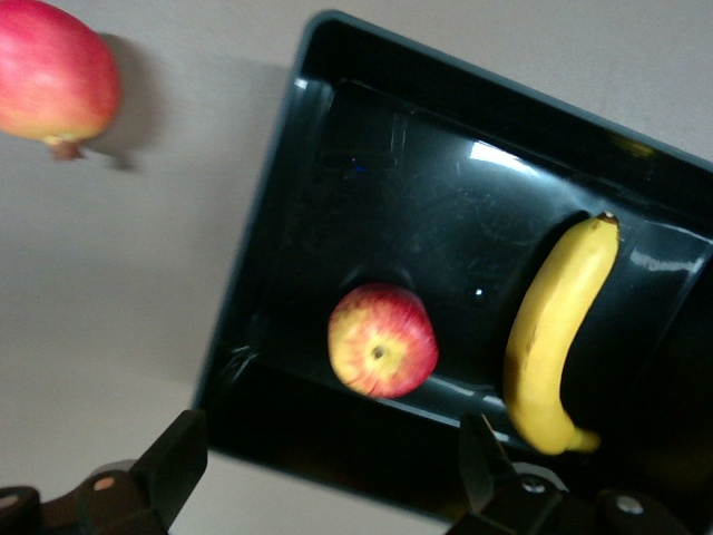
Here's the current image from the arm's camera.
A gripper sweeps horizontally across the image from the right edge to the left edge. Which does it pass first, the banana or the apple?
the banana
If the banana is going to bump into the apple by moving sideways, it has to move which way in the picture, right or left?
left
